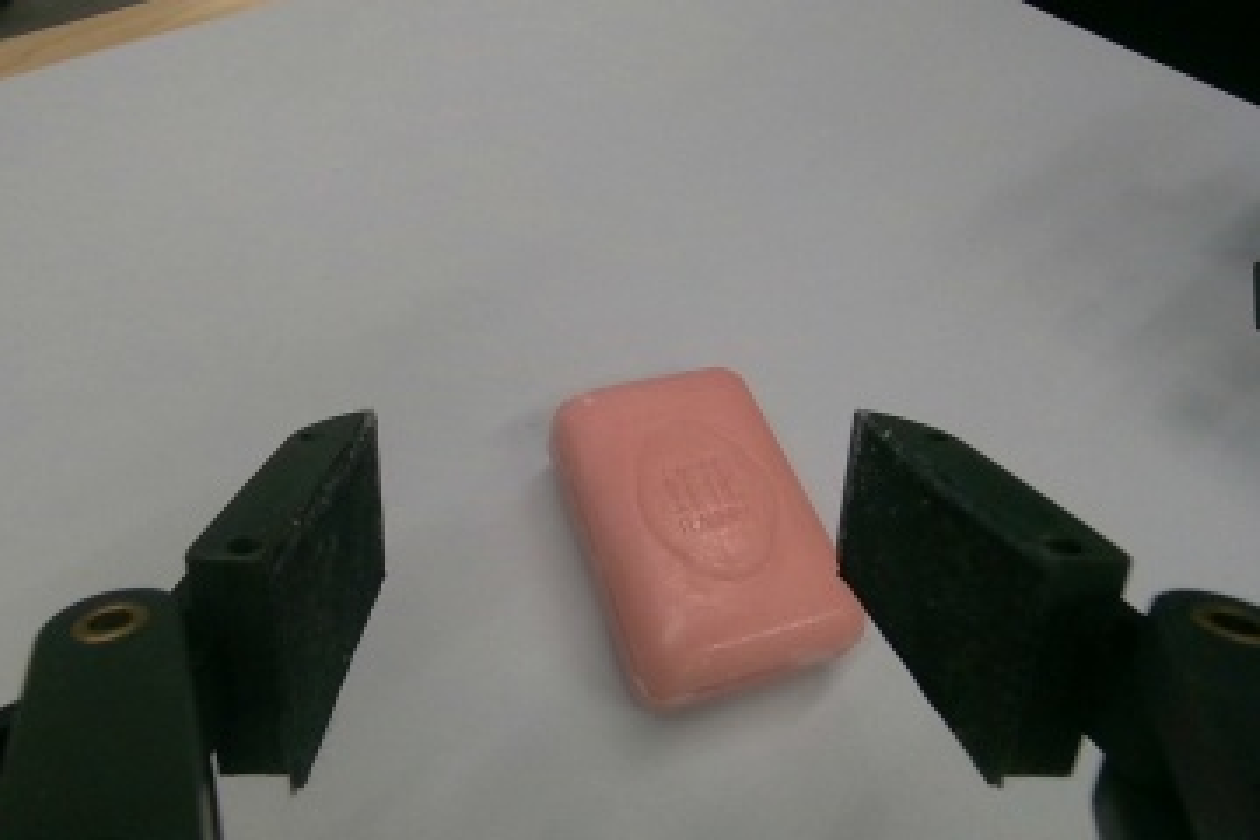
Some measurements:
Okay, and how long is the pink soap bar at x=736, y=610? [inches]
Somewhere around 3 inches.
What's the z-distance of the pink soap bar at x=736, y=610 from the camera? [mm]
That's 160 millimeters.
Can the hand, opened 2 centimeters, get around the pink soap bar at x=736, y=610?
nope
